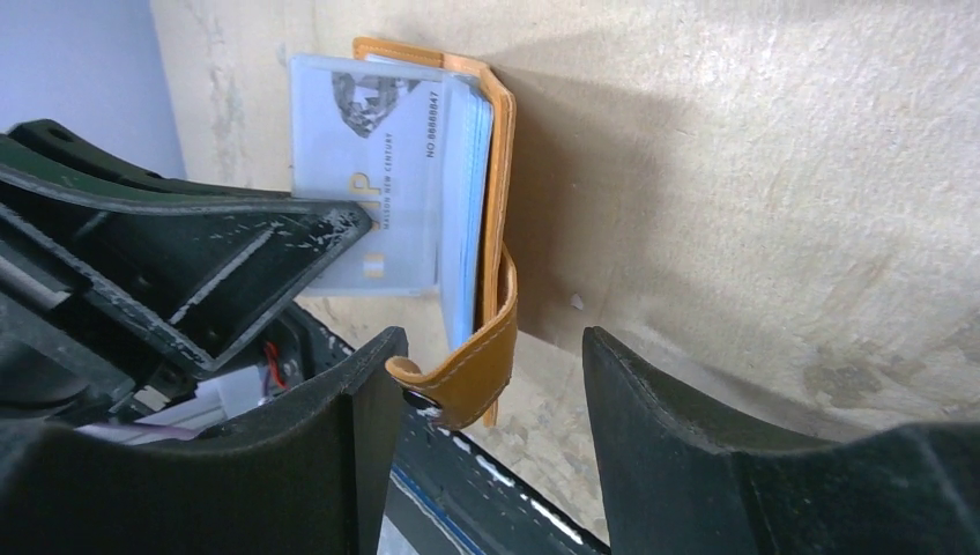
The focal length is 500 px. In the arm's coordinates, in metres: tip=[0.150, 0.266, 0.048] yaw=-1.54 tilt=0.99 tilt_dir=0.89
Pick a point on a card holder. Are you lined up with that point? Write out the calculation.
Card holder: pixel (463, 384)
Going straight down, the gripper lands at: (582, 305)
Offset right in the image ≈ 0.009 m, ignoring height (the point only appears left of the landing spot because of the viewpoint)
Offset up in the image ≈ -0.005 m
Image right, in the arm's axes = (cos(yaw), sin(yaw)) = (cos(-1.54), sin(-1.54)) = (0.031, -1.000)
Image up, in the arm's axes = (-sin(yaw), cos(yaw)) = (1.000, 0.031)
Move = offset right × image right + offset up × image up = 0.009 × (0.031, -1.000) + (-0.005) × (1.000, 0.031) = (-0.005, -0.009) m
Goal = tip + move = (0.150, 0.266) + (-0.005, -0.009) = (0.145, 0.257) m
Distance to move = √((-0.005)² + (-0.009)²) = 0.010 m
Lined up (within 0.02 m)? 0.010 < 0.02, so yes
